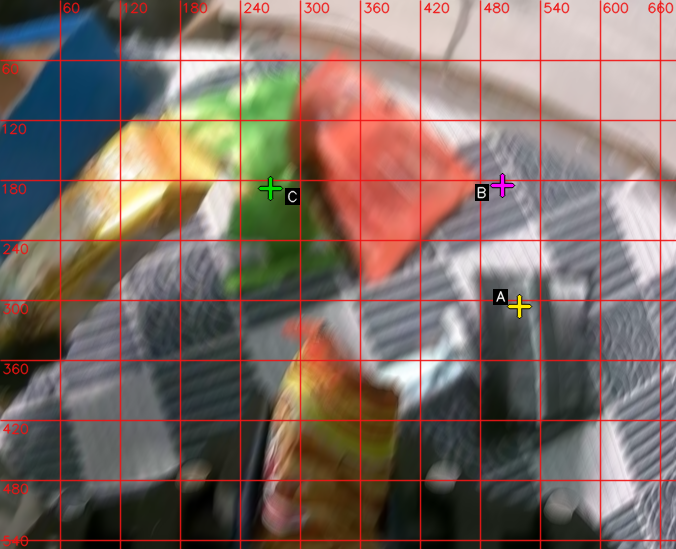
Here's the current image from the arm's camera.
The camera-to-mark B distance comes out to 27.1 centimeters.
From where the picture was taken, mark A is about 23.5 centimeters away.
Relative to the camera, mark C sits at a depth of 21.9 centimeters.
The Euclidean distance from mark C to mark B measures 16.8 centimeters.
